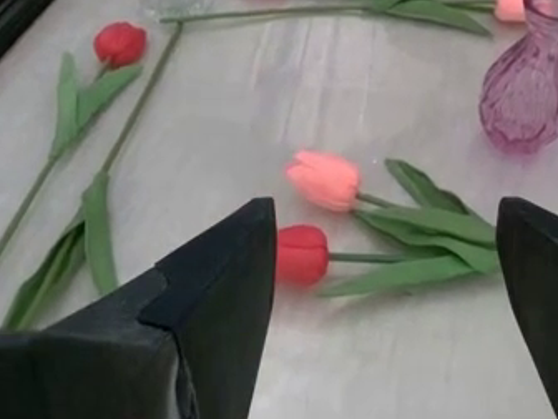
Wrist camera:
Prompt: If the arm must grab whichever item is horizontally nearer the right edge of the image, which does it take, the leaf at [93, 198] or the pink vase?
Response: the pink vase

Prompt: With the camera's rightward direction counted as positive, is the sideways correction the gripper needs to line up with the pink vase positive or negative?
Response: positive

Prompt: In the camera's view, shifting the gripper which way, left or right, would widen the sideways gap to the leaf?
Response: right

